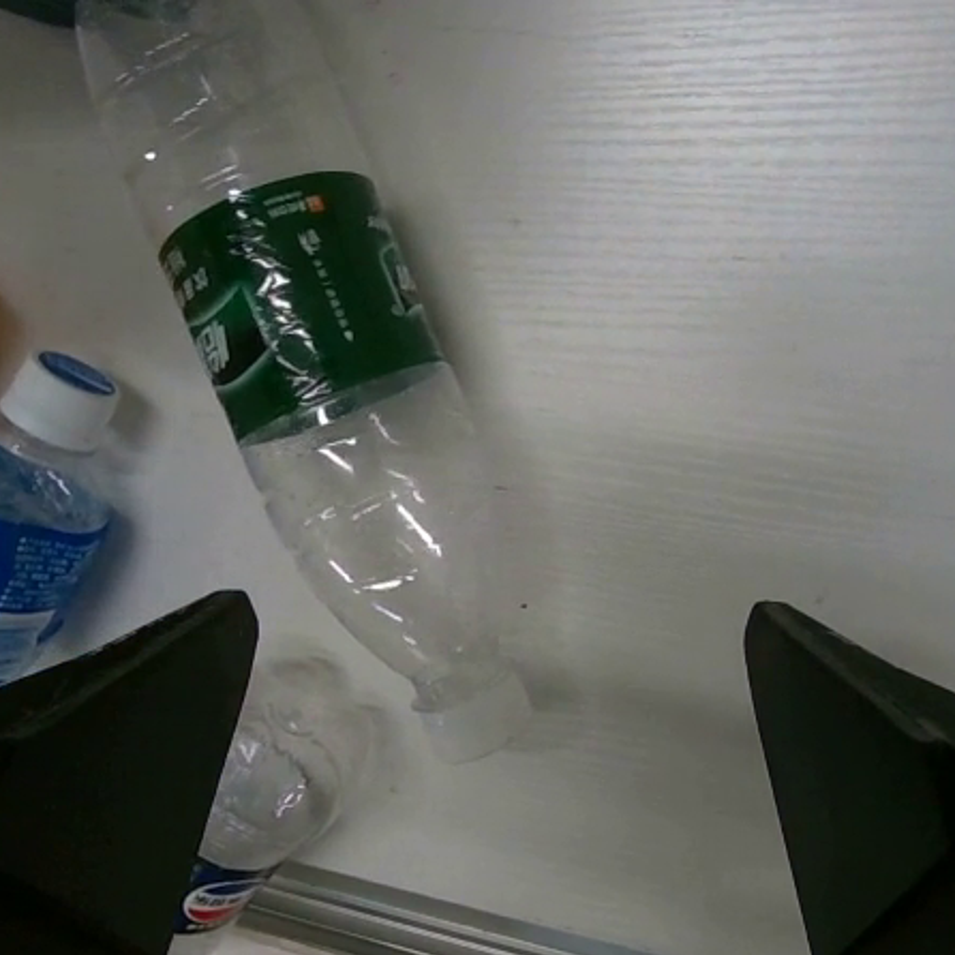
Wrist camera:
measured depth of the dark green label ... 21 centimeters
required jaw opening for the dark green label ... 6 centimeters
